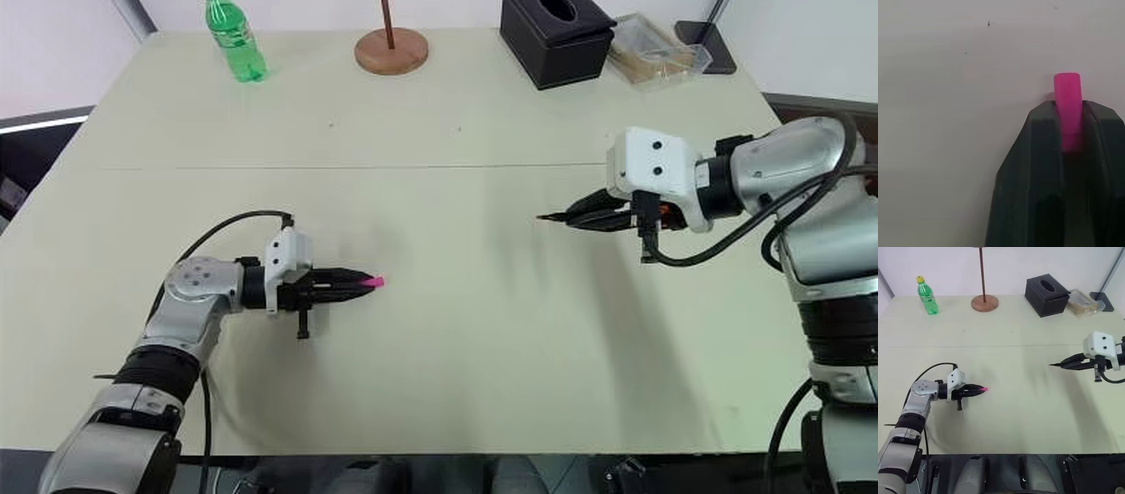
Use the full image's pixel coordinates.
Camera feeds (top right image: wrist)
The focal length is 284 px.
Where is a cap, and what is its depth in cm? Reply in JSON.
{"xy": [1069, 103], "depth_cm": 9.1}
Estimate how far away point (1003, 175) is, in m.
0.067
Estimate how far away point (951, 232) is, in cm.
7.8
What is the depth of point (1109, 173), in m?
0.064
